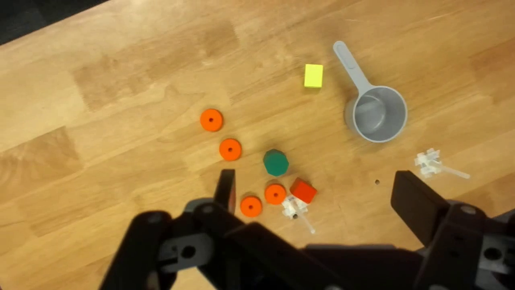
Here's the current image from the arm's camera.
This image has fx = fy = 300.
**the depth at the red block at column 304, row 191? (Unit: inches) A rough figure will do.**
19 inches

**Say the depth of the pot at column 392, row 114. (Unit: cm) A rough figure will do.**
49 centimetres

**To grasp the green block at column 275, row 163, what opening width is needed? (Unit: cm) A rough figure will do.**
4 centimetres

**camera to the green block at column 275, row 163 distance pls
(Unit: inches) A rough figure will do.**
19 inches

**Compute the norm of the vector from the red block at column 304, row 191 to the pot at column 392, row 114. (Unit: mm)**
193 millimetres

